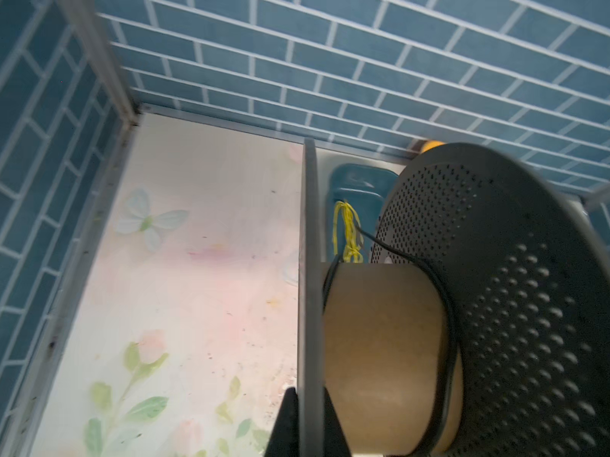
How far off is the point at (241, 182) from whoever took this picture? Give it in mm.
517
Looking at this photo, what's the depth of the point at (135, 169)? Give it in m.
0.481
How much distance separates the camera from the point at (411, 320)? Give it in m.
0.113
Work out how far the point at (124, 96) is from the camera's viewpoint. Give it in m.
0.531
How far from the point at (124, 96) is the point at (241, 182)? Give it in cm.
28.2
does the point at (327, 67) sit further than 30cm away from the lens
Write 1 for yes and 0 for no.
1
